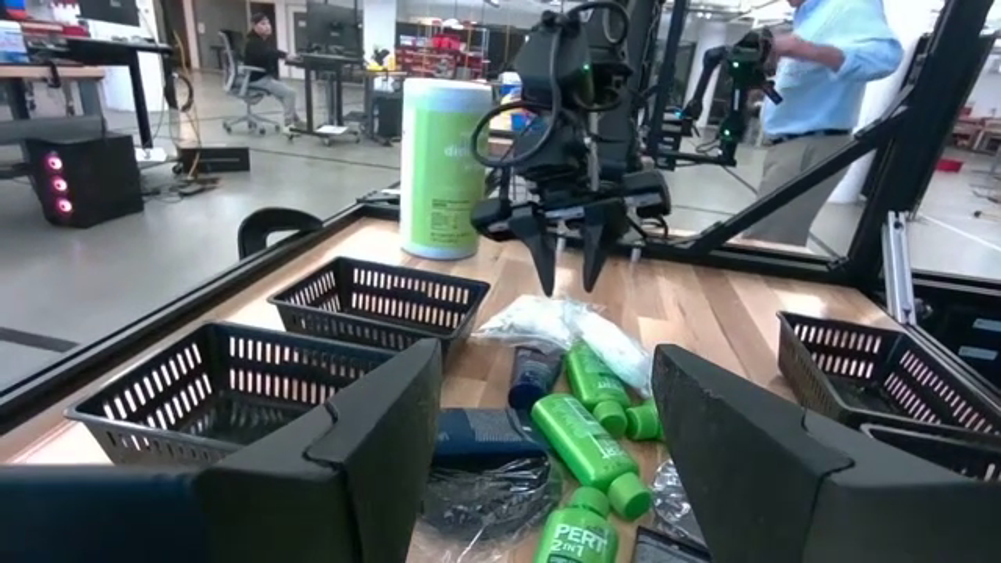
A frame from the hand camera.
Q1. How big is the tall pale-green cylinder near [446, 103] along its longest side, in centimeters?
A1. I make the tall pale-green cylinder near [446, 103] about 21.7 centimeters.

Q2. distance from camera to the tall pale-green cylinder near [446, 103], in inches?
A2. About 23.2 inches.

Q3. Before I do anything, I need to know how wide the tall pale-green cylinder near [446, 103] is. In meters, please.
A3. About 0.104 meters, judging by the image.

